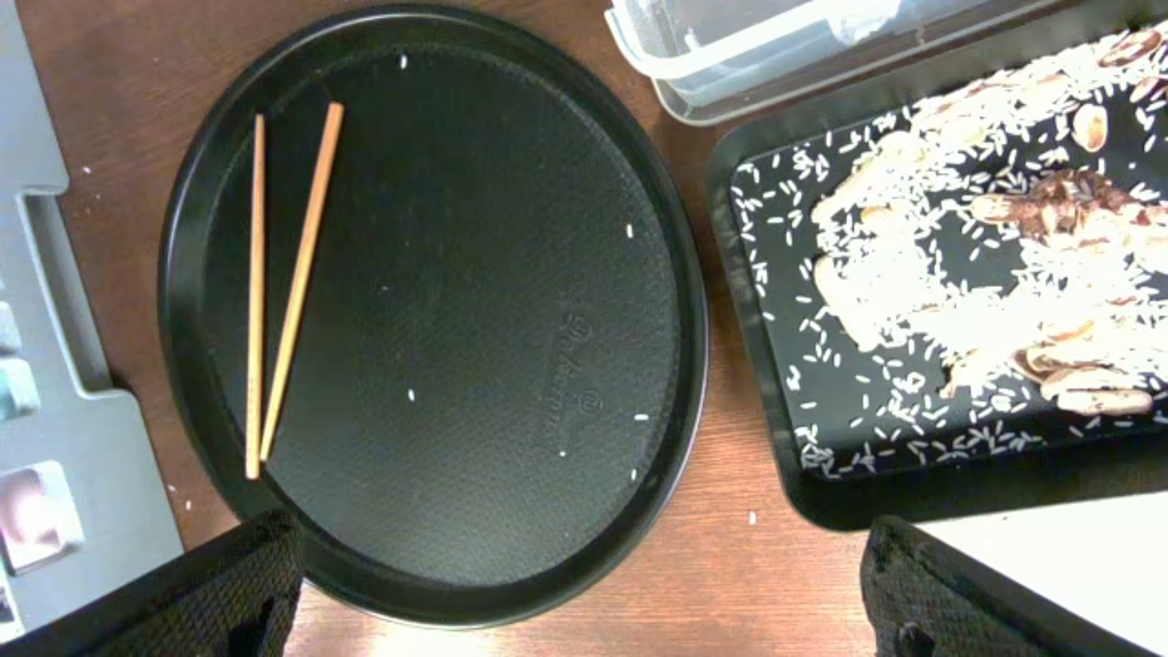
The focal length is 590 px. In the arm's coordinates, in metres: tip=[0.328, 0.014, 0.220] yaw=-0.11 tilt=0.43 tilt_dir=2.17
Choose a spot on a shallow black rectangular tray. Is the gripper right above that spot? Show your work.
Shallow black rectangular tray: pixel (1117, 466)
Going straight down, the gripper lands at: (702, 359)
Error right in the picture ≈ 0.172 m
Error up in the picture ≈ -0.037 m
Picture right, in the arm's axes = (cos(yaw), sin(yaw)) = (cos(-0.11), sin(-0.11)) = (0.994, -0.110)
Picture up, in the arm's axes = (-sin(yaw), cos(yaw)) = (0.110, 0.994)
Move = error right × picture right + error up × picture up = 0.172 × (0.994, -0.110) + (-0.037) × (0.110, 0.994) = (0.167, -0.056) m
Goal = tip + move = (0.328, 0.014) + (0.167, -0.056) = (0.495, -0.042) m
Distance to move = √(0.167² + (-0.056)²) = 0.176 m
Lined up (within 0.02 m)? 0.176 ≥ 0.02, so no
